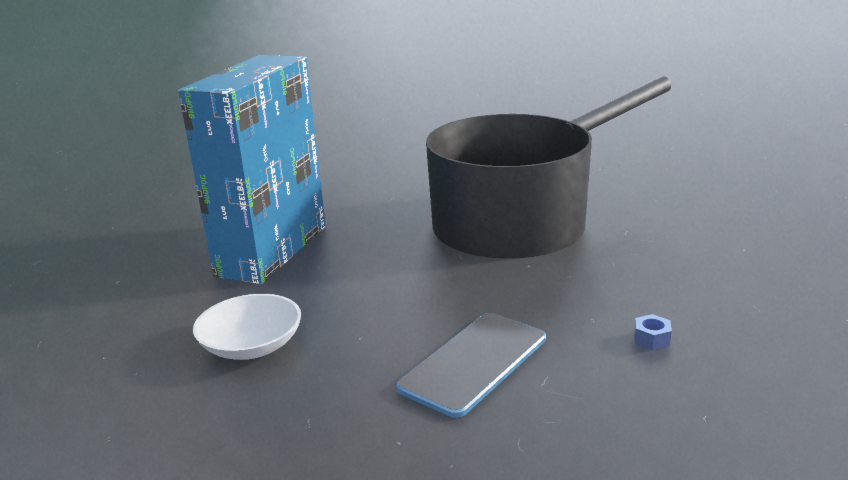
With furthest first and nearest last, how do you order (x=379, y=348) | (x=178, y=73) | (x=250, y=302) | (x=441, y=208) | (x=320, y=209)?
(x=178, y=73), (x=320, y=209), (x=441, y=208), (x=250, y=302), (x=379, y=348)

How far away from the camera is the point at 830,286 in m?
0.82

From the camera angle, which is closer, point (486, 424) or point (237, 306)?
point (486, 424)

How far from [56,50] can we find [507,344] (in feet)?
6.24

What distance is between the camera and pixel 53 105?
1.63m

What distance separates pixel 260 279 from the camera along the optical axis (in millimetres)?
878

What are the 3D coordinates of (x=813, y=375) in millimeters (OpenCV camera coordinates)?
(342, 119, 683)

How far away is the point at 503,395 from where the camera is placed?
26.71 inches

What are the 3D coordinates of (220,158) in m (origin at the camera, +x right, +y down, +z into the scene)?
(-0.216, -0.086, 0.825)

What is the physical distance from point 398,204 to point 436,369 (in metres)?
0.40

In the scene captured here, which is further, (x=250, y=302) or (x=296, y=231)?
(x=296, y=231)

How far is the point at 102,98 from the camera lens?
1662mm

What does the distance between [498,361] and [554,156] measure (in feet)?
1.31

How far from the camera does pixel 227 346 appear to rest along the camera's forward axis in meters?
0.76

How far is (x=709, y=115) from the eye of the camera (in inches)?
53.45

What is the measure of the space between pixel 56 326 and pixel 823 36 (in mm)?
1797

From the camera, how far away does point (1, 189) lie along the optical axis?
1.20 meters
